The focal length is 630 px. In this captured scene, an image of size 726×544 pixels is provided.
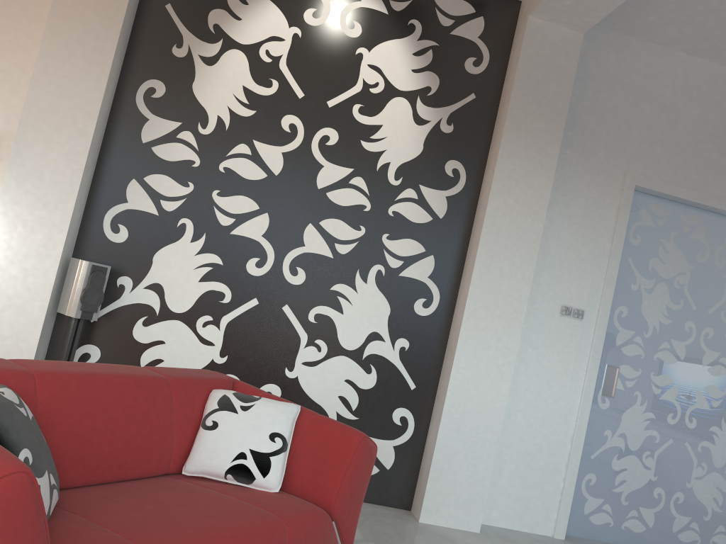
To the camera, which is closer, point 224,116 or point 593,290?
point 224,116

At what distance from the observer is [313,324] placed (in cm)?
400

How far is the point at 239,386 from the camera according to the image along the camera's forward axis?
295 centimetres

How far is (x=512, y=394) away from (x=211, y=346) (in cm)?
200

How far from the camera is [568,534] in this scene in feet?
14.2

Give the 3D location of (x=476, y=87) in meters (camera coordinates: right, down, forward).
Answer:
(0.77, -1.24, 4.23)

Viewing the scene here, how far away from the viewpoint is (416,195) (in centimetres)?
414

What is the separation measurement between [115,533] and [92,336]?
7.30 feet

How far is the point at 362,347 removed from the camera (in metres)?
4.04

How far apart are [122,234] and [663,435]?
154 inches

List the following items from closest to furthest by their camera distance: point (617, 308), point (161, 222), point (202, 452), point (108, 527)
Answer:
1. point (108, 527)
2. point (202, 452)
3. point (161, 222)
4. point (617, 308)

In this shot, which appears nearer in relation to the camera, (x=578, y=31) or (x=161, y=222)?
(x=161, y=222)

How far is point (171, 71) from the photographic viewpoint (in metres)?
3.91

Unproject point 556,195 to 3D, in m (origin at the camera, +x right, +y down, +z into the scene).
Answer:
(1.33, -0.52, 4.30)

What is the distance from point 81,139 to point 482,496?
323 centimetres

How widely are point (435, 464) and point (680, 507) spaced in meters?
1.97

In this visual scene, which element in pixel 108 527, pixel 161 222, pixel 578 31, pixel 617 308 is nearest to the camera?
pixel 108 527

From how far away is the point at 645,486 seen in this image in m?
4.44

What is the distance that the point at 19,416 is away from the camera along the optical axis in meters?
1.75

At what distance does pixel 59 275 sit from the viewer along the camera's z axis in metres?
3.62

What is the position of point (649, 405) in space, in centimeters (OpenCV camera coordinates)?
(203, 95, 446)

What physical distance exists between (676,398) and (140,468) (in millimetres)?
3744

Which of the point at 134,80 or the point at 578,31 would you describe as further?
the point at 578,31
